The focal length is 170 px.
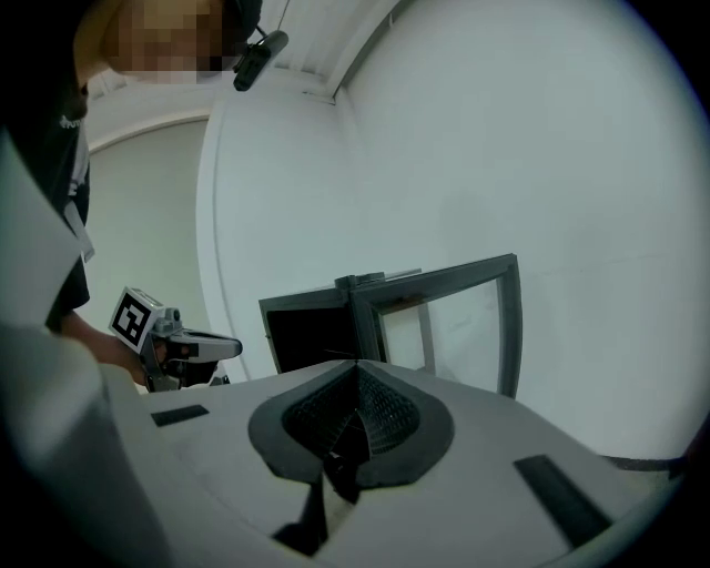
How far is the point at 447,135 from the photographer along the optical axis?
1.862 ft

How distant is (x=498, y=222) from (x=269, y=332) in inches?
35.08

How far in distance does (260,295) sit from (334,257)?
46.5cm

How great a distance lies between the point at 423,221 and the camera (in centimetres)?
79.3

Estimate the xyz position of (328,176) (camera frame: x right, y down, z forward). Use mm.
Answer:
(-182, -706, 1020)

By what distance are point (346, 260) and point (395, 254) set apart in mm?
298

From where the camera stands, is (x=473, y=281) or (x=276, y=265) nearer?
(x=473, y=281)

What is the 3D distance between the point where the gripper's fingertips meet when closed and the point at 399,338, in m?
0.123

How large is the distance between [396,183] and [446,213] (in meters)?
0.354

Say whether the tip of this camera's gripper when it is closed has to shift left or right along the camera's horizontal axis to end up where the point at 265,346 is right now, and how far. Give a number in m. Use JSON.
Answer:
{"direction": "left", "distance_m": 0.453}

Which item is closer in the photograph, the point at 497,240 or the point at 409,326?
the point at 409,326

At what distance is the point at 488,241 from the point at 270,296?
3.392 feet

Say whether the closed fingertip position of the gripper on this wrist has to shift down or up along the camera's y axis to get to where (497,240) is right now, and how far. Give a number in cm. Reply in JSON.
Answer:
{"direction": "up", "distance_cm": 21.4}

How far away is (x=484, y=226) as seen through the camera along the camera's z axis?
0.564m

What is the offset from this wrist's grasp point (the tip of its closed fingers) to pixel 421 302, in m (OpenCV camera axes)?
(0.093, -0.025, 0.106)

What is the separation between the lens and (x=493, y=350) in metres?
0.289

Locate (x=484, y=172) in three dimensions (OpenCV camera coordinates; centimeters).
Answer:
(52.0, -44.0, 50.7)

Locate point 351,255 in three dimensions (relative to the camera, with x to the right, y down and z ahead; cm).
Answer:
(-3.0, -16.0, 104.3)

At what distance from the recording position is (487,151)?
1.544ft

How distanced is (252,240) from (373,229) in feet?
2.377

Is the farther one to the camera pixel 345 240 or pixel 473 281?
pixel 345 240

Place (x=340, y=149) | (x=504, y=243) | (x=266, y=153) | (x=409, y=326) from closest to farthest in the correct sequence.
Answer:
(x=409, y=326)
(x=504, y=243)
(x=266, y=153)
(x=340, y=149)

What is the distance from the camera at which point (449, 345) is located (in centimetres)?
25.4

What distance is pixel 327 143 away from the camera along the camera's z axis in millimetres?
1038

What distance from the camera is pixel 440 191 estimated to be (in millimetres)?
678

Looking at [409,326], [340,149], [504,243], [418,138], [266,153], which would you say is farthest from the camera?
[340,149]

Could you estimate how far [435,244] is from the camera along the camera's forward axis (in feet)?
2.519
